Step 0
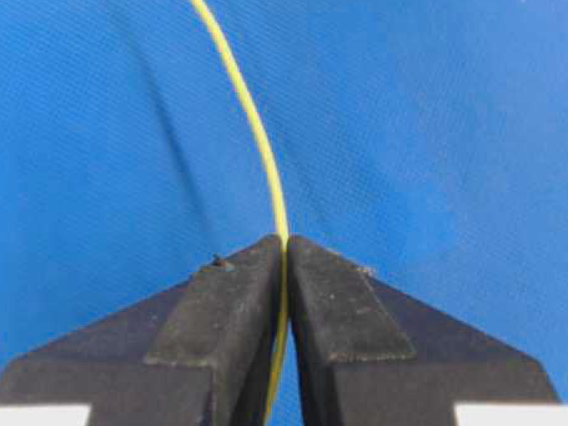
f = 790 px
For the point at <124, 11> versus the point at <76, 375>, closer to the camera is the point at <76, 375>.
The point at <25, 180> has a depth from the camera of 19.1 cm.
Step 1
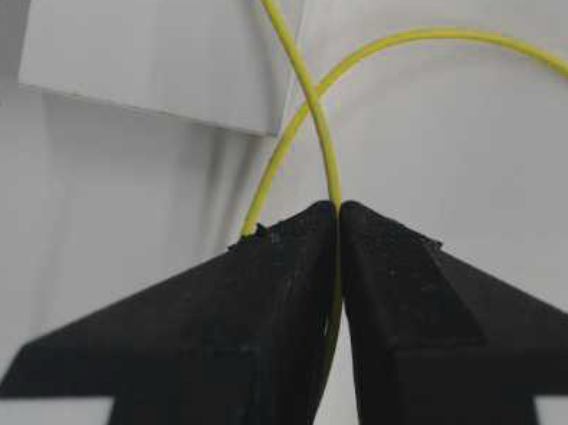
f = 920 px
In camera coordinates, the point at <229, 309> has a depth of 9.0 cm.
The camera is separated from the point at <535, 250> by 20.7 cm.
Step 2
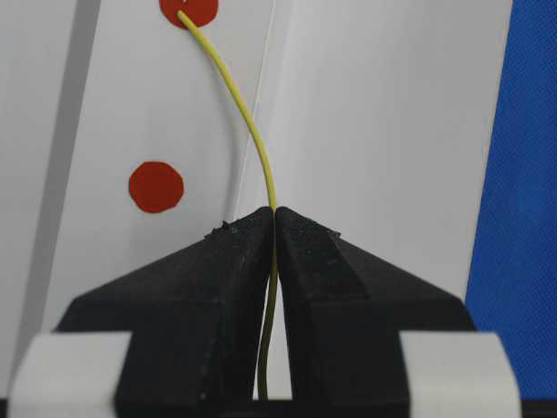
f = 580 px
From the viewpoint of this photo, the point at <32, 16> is 19.9 cm away.
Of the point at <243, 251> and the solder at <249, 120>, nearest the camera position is the point at <243, 251>.
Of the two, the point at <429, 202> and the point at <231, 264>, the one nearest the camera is the point at <231, 264>.
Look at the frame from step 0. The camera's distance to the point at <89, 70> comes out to 19.6 cm.
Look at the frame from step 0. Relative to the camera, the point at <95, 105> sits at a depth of 19.6 cm.
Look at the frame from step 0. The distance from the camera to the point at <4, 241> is 18.9 cm.
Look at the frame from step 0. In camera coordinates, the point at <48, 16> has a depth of 19.6 cm.
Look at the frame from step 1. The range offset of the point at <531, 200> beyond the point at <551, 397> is 13.5 cm.
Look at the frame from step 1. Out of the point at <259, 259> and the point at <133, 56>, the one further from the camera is the point at <133, 56>.
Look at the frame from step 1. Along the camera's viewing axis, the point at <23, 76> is 18.3 cm out.
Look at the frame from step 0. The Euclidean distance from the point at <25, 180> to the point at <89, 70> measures 3.1 cm.
